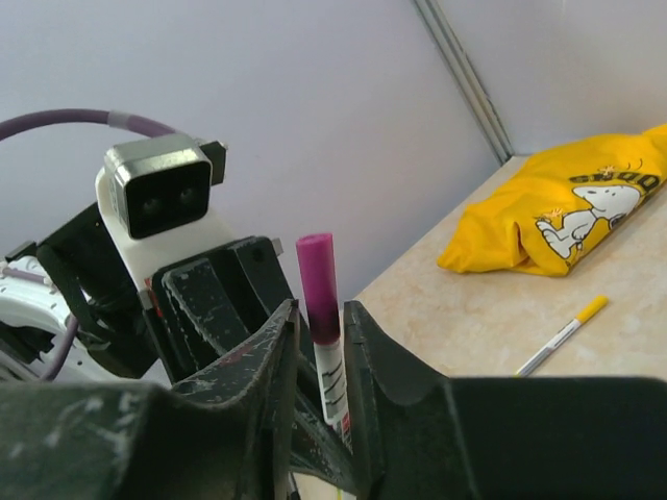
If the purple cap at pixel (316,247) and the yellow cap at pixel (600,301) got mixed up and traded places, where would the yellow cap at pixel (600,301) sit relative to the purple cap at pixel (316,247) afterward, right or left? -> left
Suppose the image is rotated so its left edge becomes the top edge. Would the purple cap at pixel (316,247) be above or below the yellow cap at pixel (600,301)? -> above
